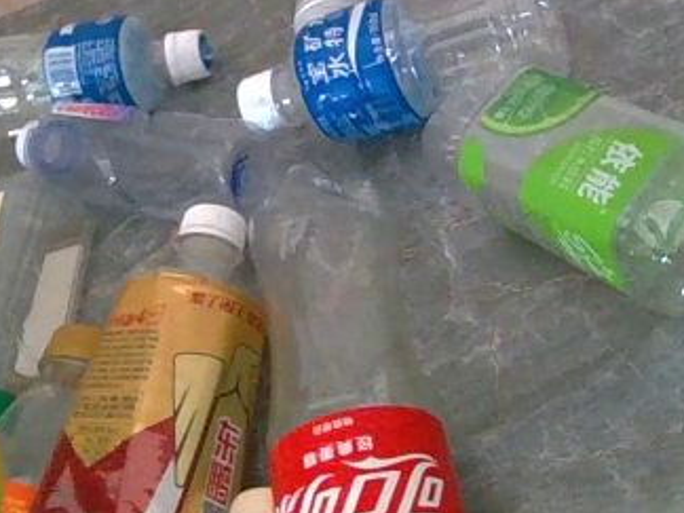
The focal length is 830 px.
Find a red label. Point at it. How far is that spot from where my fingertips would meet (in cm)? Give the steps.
Where the fingertips would meet: pixel (408, 449), depth ≈ 9.3 cm
Red label: pixel (362, 478), depth ≈ 25.1 cm
Ahead = object depth − fingertip depth = 25.1 − 9.3 = 15.8 cm
Right of the fingertips ≈ -1.4 cm
Down from the fingertips ≈ 6.9 cm
Straight-line distance = √(ahead² + right² + down²) = √(15.8² + (-1.4)² + 6.9²) = 17.3 cm
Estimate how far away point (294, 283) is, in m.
0.315
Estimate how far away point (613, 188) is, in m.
0.280
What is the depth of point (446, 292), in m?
0.351
